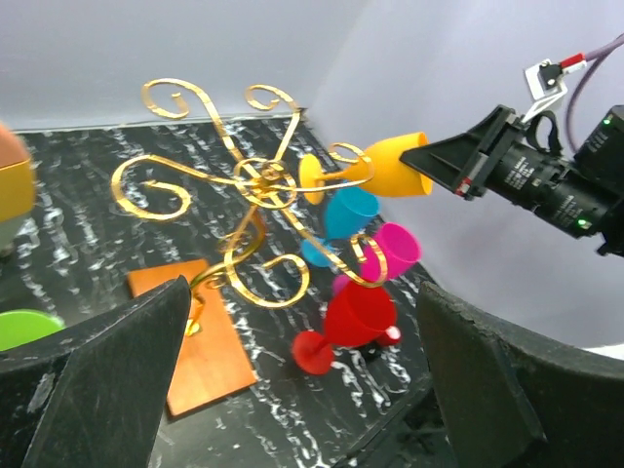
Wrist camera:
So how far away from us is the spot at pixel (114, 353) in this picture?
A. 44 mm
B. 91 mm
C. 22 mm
B

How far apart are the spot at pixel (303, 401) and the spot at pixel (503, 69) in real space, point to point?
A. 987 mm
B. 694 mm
B

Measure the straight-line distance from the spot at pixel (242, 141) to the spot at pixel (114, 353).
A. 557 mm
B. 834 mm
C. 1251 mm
B

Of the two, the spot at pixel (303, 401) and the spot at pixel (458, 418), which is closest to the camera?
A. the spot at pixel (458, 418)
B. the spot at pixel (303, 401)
A

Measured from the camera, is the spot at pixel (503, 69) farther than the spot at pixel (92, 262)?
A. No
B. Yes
B

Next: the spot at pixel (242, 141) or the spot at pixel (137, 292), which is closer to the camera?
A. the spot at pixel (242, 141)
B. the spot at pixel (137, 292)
B

